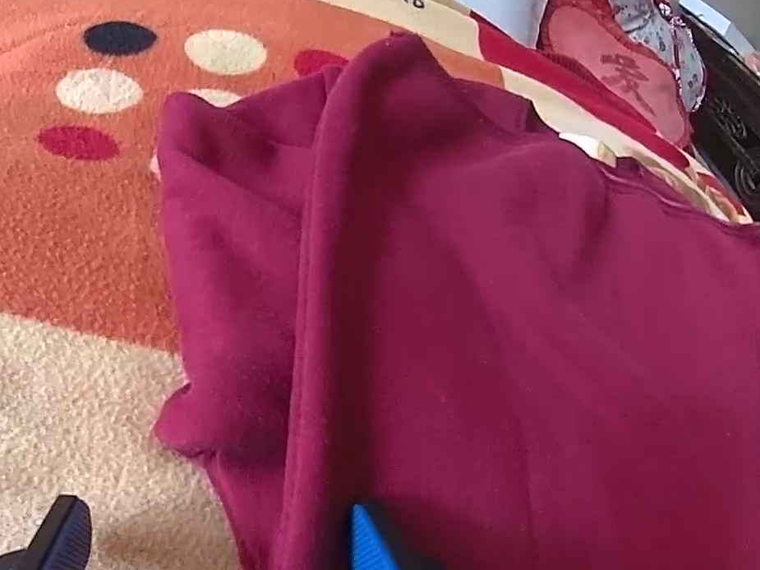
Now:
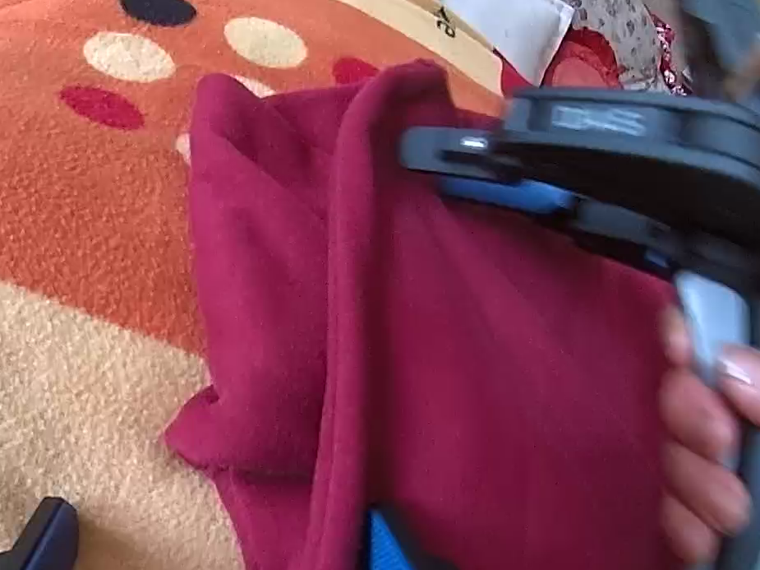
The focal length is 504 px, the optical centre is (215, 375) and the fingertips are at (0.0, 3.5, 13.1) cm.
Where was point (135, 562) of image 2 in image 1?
[140, 543]
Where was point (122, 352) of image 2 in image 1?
[111, 360]
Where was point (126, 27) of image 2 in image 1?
[92, 63]
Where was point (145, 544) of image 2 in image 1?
[148, 526]
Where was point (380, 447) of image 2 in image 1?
[354, 420]
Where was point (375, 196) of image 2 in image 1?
[349, 180]
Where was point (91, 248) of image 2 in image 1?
[75, 273]
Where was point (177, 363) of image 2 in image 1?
[162, 364]
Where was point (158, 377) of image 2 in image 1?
[145, 378]
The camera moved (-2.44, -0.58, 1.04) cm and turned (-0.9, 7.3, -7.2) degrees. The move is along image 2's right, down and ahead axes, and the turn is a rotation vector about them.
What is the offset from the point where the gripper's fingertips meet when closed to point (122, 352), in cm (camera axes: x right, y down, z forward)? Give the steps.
Match in image 1: (111, 360)
Lens distortion: small
With the camera's turn undone = (111, 360) rotated by (0.9, -7.3, 7.2) degrees = (45, 334)
Shift in x = 45 - 122 = -77 px
Pixels from centre = 45 - 215 = -170 px
Depth = (focal length × move right - pixels from centre × move ahead) / shift = (504 × (-2.44) - (-170) × 1.04) / (-77) = (-1229.76 - (-176.8)) / (-77) = -1052.96 / (-77) = 13.7 cm
Right of the camera = (x - centre x) × depth / focal length = (122 - 215) × 13.7 / 504 = -2.5 cm
Down from the camera = (y - centre y) × depth / focal length = (352 - 375) × 13.7 / 504 = -0.6 cm
From the fingertips = (right, down, depth) - fingertips = (-2.5, -0.6, 13.7) - (0.0, 3.5, 13.1) = (-2.5, -4.1, 0.6) cm
Is that point where the fingertips would close? no
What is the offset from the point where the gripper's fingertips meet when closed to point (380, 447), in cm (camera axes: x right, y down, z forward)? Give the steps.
Match in image 1: (354, 420)
Lens distortion: small
With the camera's turn undone = (354, 420) rotated by (0.9, -7.3, 7.2) degrees = (281, 424)
Shift in x = 281 - 380 = -99 px
Pixels from centre = 281 - 215 = 66 px
Depth = (focal length × move right - pixels from centre × move ahead) / shift = (504 × (-2.44) - 66 × 1.04) / (-99) = (-1229.76 - 68.64) / (-99) = -1298.4 / (-99) = 13.1 cm
Right of the camera ≈ 4.5 cm
Down from the camera ≈ 2.0 cm
From the fingertips = (right, down, depth) - fingertips = (4.5, 2.0, 13.1) - (0.0, 3.5, 13.1) = (4.5, -1.5, 0.0) cm
Is that point where the fingertips would close? maybe
